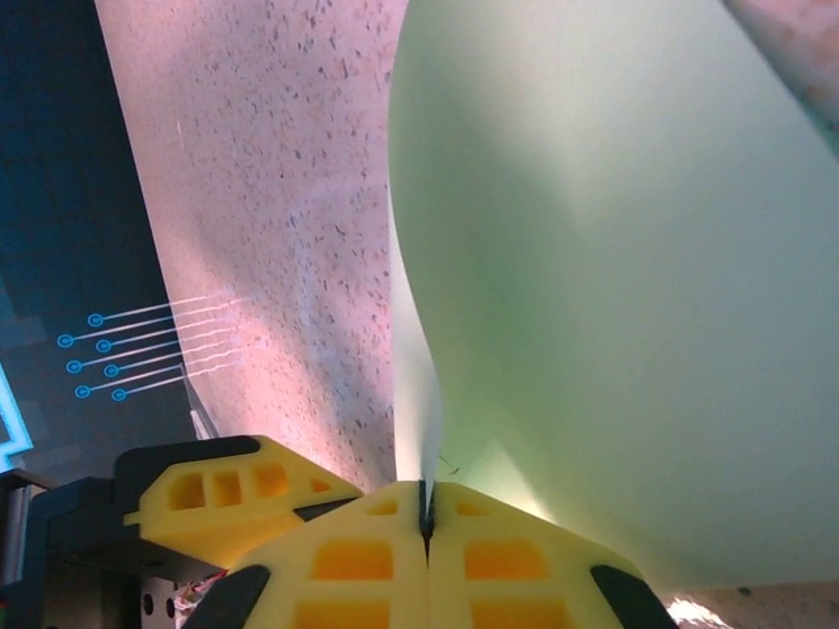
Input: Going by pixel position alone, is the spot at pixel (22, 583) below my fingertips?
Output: Yes.
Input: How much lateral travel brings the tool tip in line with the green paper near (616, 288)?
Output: Best guess: 25 mm to the right.
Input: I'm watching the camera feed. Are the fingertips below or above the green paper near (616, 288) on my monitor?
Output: In the picture, the fingertips are below the green paper near (616, 288).
